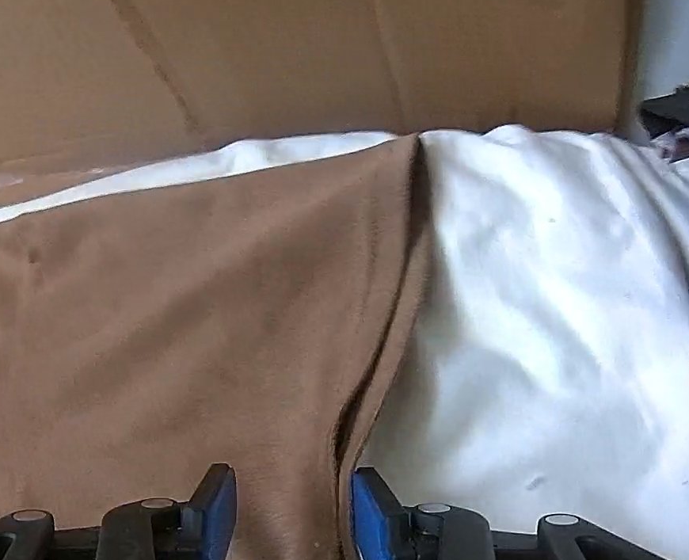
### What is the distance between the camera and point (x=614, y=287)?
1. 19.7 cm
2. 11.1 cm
1. 19.7 cm

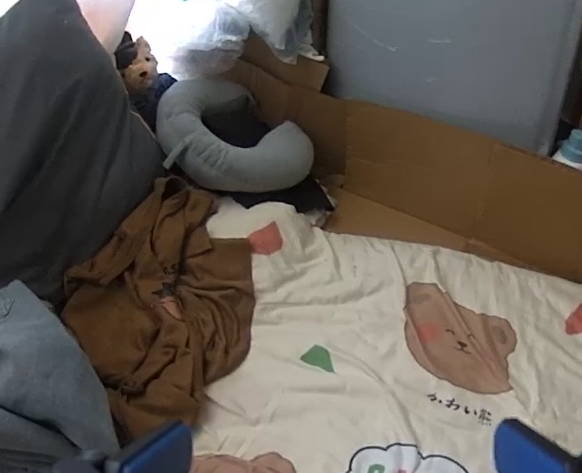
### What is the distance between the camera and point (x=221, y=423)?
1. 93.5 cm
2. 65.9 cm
2. 65.9 cm

